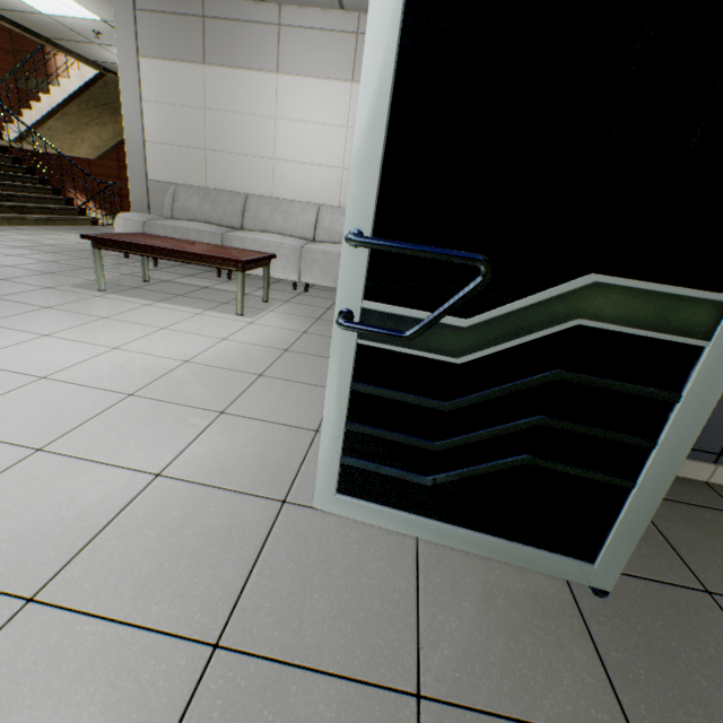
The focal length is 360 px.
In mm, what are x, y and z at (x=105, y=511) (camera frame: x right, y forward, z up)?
(-854, 1206, -499)

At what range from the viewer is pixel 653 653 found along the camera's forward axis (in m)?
1.02

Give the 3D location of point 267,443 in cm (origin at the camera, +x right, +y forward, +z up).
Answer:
(-43, 167, -38)

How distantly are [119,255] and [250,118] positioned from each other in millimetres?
2774

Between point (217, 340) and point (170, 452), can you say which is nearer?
point (170, 452)

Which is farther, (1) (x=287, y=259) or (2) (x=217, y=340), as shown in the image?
(1) (x=287, y=259)

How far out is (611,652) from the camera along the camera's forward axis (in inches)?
39.5

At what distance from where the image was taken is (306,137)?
493 cm

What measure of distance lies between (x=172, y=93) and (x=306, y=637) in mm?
6447

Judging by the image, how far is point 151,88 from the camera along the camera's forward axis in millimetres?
4977

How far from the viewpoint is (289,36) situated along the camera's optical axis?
179 inches

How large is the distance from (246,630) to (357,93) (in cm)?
560

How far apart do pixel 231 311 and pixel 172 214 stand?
9.17ft

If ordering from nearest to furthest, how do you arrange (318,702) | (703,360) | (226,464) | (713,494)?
(318,702) → (703,360) → (226,464) → (713,494)

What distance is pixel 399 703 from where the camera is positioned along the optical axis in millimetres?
833

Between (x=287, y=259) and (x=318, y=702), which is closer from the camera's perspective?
(x=318, y=702)

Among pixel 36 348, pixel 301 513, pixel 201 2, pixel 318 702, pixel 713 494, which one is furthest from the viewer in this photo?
pixel 201 2

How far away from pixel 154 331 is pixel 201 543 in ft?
6.92

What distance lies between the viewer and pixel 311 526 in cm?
126

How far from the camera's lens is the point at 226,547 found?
1.14 meters

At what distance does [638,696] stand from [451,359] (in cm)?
97

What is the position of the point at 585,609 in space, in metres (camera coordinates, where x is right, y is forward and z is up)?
(0.69, 1.11, -0.76)

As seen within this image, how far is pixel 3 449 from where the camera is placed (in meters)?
1.41
